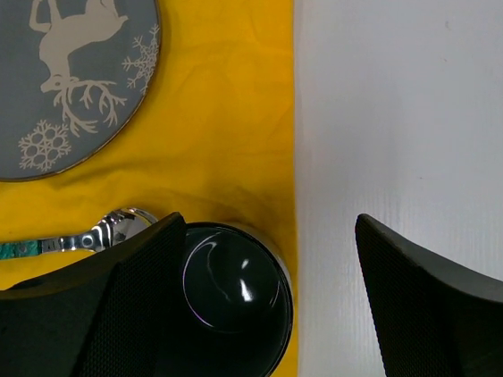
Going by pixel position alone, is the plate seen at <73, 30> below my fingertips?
No.
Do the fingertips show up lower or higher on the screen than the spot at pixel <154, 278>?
The fingertips are higher in the picture.
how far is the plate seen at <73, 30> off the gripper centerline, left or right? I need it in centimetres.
Taken left-right from the claw, the plate seen at <73, 30> is located 15.5 cm left.
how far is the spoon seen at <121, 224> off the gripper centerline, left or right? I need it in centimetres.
Taken left-right from the claw, the spoon seen at <121, 224> is located 10.6 cm left.
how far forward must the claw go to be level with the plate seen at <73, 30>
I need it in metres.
The approach-axis offset between the TCP and the plate seen at <73, 30> is 0.180 m.
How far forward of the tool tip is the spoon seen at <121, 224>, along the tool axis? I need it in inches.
Along the gripper's pointing direction, the spoon seen at <121, 224> lies ahead of the fingertips by 2.1 in.
